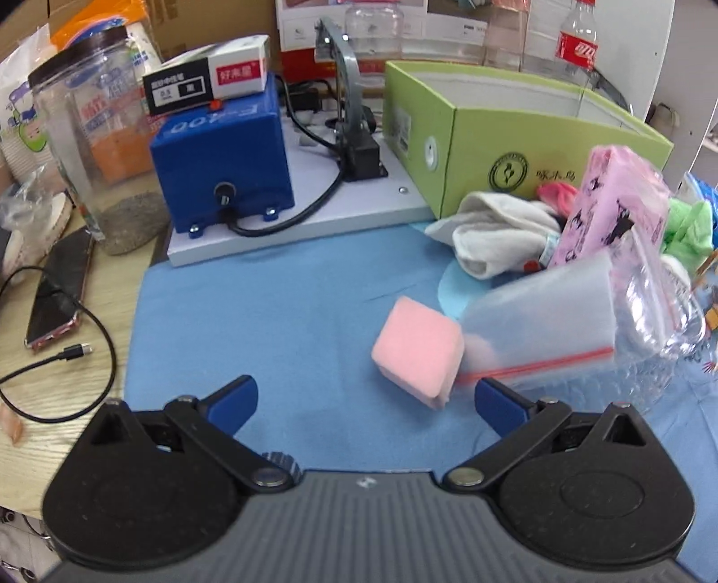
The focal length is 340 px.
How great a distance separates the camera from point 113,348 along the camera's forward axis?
185 mm

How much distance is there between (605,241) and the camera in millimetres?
167

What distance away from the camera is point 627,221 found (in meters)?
0.160

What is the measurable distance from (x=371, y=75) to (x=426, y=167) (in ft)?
0.547

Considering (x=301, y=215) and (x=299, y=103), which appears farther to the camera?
(x=299, y=103)

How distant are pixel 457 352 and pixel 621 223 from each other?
0.447 ft

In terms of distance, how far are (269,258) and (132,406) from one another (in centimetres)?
13.8

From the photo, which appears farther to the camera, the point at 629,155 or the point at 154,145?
the point at 154,145

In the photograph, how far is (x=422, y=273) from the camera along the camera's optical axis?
0.224m

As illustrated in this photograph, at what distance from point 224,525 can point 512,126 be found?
237mm

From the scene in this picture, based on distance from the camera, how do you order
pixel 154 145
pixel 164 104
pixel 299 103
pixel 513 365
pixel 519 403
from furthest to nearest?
pixel 299 103
pixel 164 104
pixel 154 145
pixel 513 365
pixel 519 403

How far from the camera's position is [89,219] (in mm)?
211

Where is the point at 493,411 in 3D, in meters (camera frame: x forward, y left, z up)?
(0.117, -0.047, -0.043)

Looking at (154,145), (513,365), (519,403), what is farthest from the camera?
(154,145)

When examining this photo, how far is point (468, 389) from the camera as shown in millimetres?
169

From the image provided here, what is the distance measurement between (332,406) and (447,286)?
0.353 feet

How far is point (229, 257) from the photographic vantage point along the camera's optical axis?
0.231 metres

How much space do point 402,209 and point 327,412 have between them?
0.515 ft

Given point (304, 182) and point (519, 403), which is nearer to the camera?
point (519, 403)

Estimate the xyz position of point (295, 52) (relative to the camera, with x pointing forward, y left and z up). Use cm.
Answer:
(34.8, 9.8, 32.7)

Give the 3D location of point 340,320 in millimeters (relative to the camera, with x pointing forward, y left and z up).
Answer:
(199, 17, -13)

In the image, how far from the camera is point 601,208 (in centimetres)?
16.1

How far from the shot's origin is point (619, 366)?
120 millimetres
